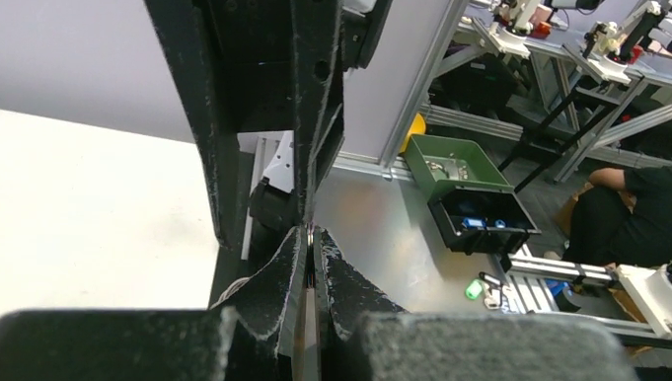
Camera distance of pixel 39,115 in m?
0.834 metres

How far away from the viewer does pixel 88,178 sit in m?
0.717 metres

the camera and pixel 90,23 more than 2 metres apart? Answer yes or no.
no

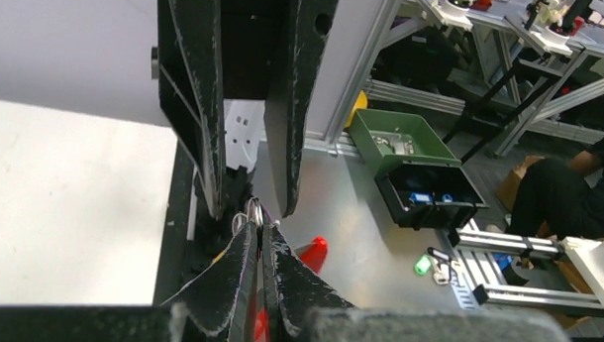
Camera distance of pixel 159,223 in m?
0.665 metres

How far away from the viewer does pixel 160,131 sit in m?
0.829 metres

the camera and pixel 124,177 more than 2 metres apart? Answer yes or no.
no

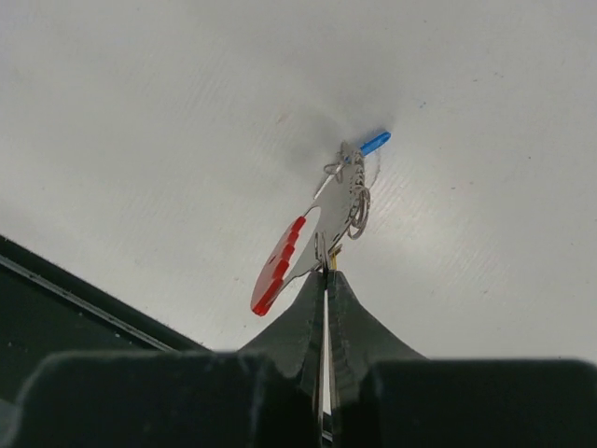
Camera distance of pixel 342,138 in m?
0.346 metres

How far away from the viewer does pixel 560,163 sit in m?
0.339 metres

the camera and pixel 534,331 more than 0.57 metres apart? Answer yes or no.
no

